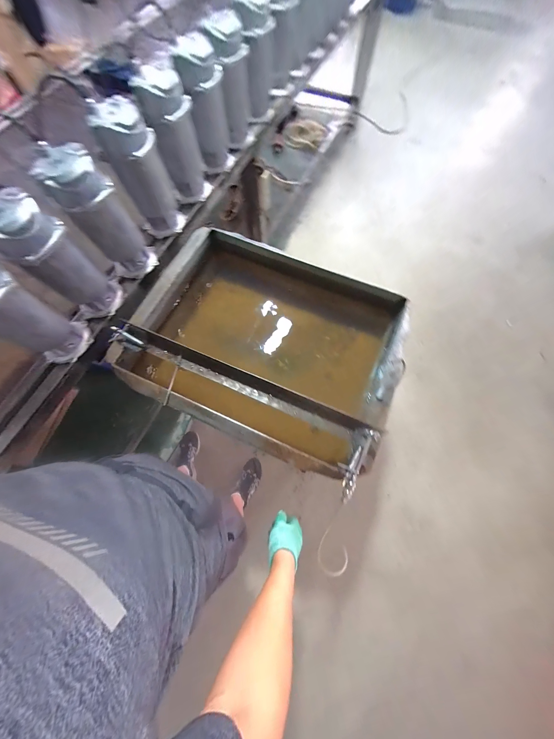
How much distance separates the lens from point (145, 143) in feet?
2.020

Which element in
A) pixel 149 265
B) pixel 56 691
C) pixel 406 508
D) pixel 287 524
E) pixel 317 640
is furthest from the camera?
pixel 406 508

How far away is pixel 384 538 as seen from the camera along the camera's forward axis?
1.286 m

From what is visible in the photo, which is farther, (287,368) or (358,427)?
(287,368)

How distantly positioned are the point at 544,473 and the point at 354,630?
1296 millimetres

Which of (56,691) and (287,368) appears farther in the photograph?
(287,368)

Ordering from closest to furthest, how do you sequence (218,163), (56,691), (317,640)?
(56,691) → (218,163) → (317,640)

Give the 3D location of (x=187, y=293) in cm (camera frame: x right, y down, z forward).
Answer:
(-30.7, -25.8, 84.3)

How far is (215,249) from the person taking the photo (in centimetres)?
90.2

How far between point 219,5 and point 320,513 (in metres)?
1.918

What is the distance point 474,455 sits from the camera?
4.444 ft

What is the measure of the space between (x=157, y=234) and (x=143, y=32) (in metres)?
1.114

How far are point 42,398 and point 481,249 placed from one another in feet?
8.844

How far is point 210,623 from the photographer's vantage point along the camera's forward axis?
965 millimetres

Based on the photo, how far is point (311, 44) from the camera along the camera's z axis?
1.124 m

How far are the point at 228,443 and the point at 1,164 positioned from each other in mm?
1271

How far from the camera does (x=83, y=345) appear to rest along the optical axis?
711 mm

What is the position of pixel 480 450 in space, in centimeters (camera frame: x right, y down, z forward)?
(112.4, 45.0, 136.4)

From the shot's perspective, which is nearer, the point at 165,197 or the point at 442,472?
the point at 165,197

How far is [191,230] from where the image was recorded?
0.883 metres

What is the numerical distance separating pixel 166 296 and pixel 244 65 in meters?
0.701

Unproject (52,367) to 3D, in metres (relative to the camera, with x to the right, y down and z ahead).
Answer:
(-0.642, -0.006, 0.705)

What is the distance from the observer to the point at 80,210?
0.568 meters
